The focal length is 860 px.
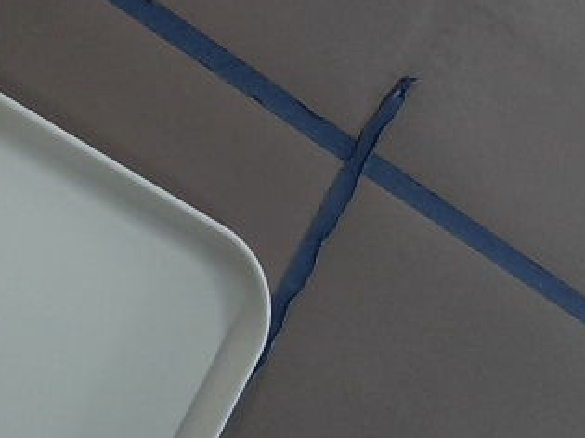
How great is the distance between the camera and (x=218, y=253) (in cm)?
31.1

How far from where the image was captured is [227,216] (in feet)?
1.043

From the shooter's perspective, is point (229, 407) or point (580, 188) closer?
point (229, 407)

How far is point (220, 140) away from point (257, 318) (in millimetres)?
67

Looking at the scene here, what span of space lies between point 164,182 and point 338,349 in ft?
0.312

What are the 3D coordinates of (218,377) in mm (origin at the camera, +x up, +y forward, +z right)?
(-58, 312, -27)

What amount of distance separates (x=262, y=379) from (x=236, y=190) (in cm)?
7.2

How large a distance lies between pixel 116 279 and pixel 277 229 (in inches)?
2.55

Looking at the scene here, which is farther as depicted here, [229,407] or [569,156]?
[569,156]

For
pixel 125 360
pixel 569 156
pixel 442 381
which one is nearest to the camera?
pixel 125 360

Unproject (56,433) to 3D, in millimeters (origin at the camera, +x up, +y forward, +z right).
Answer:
(-74, 291, -81)

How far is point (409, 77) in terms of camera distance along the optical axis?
34.8cm

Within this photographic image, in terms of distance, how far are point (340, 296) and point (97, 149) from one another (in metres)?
0.110

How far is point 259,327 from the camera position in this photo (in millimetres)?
313

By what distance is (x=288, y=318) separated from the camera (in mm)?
328

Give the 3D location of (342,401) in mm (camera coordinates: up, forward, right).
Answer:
(-71, 338, 19)

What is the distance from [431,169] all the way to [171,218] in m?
0.112

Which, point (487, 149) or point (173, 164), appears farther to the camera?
point (487, 149)

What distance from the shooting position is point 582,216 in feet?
1.260

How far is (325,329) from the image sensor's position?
33.5cm

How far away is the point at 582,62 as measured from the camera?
0.383 meters

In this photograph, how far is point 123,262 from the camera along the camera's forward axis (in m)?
0.300

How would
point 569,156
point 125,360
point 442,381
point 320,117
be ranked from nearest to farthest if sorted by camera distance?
point 125,360 < point 320,117 < point 442,381 < point 569,156
